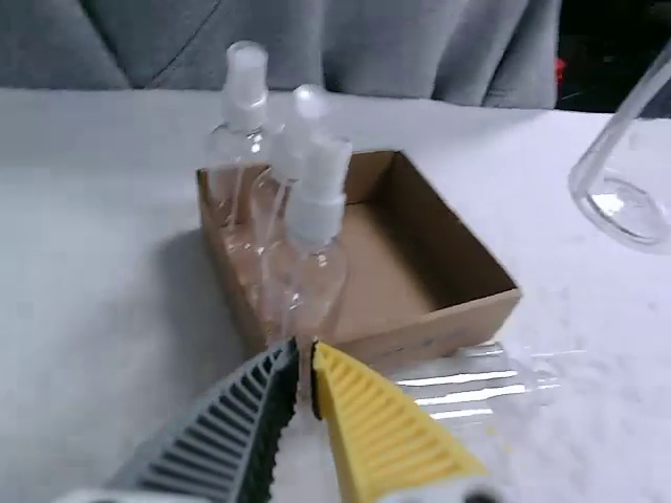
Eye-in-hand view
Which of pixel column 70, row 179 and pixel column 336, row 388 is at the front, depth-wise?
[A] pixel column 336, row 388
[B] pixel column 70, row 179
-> [A] pixel column 336, row 388
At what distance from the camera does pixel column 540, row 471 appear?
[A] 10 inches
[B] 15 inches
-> [A] 10 inches
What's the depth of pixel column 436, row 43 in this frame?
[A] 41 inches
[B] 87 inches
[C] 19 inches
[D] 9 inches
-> [C] 19 inches
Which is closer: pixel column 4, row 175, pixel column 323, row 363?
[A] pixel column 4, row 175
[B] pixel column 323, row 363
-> [B] pixel column 323, row 363
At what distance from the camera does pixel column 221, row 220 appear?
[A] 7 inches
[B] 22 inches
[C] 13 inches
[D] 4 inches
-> [C] 13 inches
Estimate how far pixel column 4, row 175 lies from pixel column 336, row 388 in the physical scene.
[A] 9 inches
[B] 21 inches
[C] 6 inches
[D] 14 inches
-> [D] 14 inches
